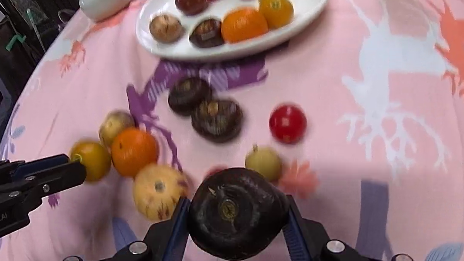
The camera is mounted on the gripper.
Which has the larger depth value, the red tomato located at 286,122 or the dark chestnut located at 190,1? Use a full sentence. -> Between the red tomato located at 286,122 and the dark chestnut located at 190,1, the more distant from the lens is the dark chestnut.
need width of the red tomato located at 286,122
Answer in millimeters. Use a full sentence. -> The red tomato located at 286,122 measures 29 millimeters across.
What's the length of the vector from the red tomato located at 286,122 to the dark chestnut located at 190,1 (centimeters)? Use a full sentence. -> The distance of the red tomato located at 286,122 from the dark chestnut located at 190,1 is about 21 centimeters.
